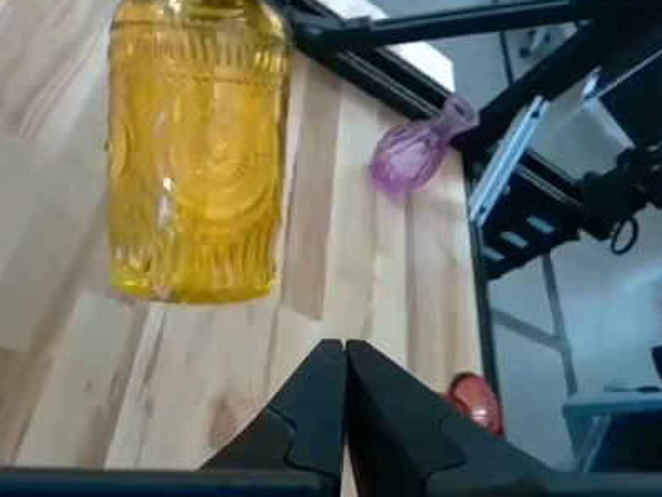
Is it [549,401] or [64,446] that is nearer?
[64,446]

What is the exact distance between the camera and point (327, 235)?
18.83 inches

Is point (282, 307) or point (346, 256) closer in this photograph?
point (282, 307)

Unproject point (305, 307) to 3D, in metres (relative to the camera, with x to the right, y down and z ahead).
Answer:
(-0.020, 0.047, 0.424)

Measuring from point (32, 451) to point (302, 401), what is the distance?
0.852 ft

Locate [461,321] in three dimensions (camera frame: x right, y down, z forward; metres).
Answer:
(0.126, 0.071, 0.533)

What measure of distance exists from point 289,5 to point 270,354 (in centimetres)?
37.8

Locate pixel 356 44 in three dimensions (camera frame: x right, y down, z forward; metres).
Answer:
(0.025, -0.214, 0.577)

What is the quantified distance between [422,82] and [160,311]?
462 mm

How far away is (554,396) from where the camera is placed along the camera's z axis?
2.136 m

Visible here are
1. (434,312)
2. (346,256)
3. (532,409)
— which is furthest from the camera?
(532,409)

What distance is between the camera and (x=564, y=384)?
2216 mm

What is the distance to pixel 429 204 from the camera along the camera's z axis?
0.597 m

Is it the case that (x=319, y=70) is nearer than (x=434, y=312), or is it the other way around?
(x=434, y=312)

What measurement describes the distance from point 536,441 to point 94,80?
1963mm

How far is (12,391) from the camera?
0.276m

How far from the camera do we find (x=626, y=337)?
276.9 centimetres

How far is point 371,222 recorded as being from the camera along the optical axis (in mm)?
522

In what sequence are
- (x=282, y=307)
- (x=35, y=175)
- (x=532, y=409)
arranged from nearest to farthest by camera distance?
(x=35, y=175) → (x=282, y=307) → (x=532, y=409)

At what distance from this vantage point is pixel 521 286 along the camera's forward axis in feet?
7.844

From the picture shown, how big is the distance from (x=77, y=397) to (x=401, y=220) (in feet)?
1.157

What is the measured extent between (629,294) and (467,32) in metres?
2.942

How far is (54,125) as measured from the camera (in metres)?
0.365
